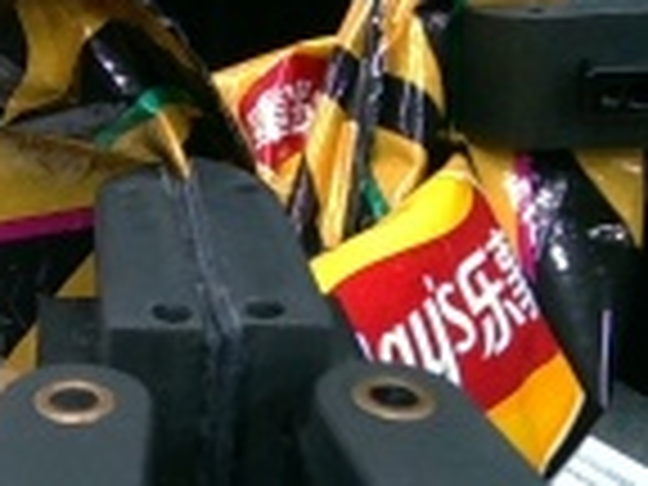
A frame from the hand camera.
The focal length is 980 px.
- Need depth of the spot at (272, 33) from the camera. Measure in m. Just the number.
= 1.475
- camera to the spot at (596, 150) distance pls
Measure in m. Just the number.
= 0.177
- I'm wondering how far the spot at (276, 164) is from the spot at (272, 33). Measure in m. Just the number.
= 1.342
